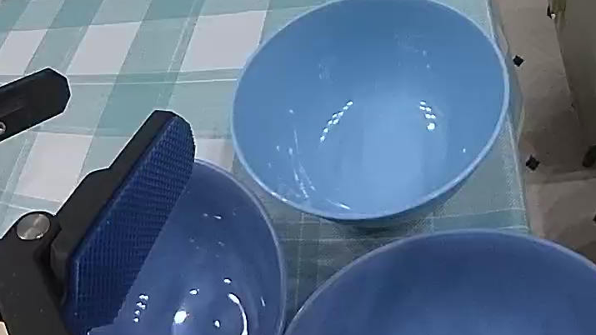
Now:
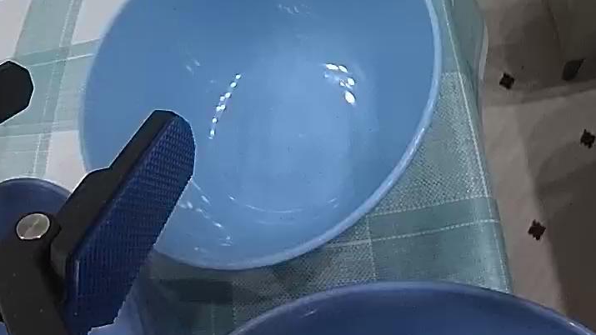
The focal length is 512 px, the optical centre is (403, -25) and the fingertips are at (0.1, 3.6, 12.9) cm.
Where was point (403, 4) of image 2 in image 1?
[482, 63]
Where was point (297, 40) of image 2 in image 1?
[392, 85]
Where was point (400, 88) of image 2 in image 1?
[471, 122]
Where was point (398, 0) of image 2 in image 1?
[477, 60]
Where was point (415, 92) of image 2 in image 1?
[484, 124]
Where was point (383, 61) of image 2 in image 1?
[460, 103]
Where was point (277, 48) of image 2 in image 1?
[376, 90]
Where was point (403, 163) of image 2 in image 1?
[467, 171]
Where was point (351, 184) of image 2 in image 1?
[424, 190]
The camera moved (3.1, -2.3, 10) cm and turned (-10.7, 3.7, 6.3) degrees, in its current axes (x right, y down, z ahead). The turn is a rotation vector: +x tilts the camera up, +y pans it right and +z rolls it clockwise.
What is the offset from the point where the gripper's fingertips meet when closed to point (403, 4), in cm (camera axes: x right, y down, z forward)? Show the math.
In image 1: (482, 63)
Lens distortion: small
Corrected for the turn = (482, 63) rotated by (10.7, -3.7, -6.3) degrees = (451, -41)
Disparity in x = 451 - 403 = 48 px
Pixels from centre = 451 - 403 = 48 px
Depth = (focal length * move right - pixels from centre * move ahead) / disparity = (512 * 3.1 - 48 * 10) / 48 = (1587.2 - 480) / 48 = 1107.2 / 48 = 23.1 cm
Right of the camera = (x - centre x) * depth / focal length = (403 - 403) * 23.1 / 512 = 0.0 cm
Down from the camera = (y - centre y) * depth / focal length = (4 - (-25)) * 23.1 / 512 = 1.3 cm
From the fingertips = (right, down, depth) - fingertips = (0.0, 1.3, 23.1) - (0.1, 3.6, 12.9) = (-0.1, -2.3, 10.2) cm
If I closed now, would that point be between the fingertips? no
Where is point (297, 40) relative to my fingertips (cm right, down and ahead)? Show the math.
In image 1: (392, 85)
Lens distortion: small
Corrected for the turn = (392, 85) rotated by (10.7, -3.7, -6.3) degrees = (366, -10)
Disparity in x = 366 - 297 = 69 px
Pixels from centre = 366 - 403 = -37 px
Depth = (focal length * move right - pixels from centre * move ahead) / disparity = (512 * 3.1 - (-37) * 10) / 69 = (1587.2 - (-370)) / 69 = 1957.2 / 69 = 28.4 cm
Right of the camera: about -6.0 cm
Down from the camera: about 3.7 cm
From the fingertips = (right, down, depth) - fingertips = (-6.0, 3.7, 28.4) - (0.1, 3.6, 12.9) = (-6.1, 0.1, 15.5) cm
If I closed now, would that point be between the fingertips? no
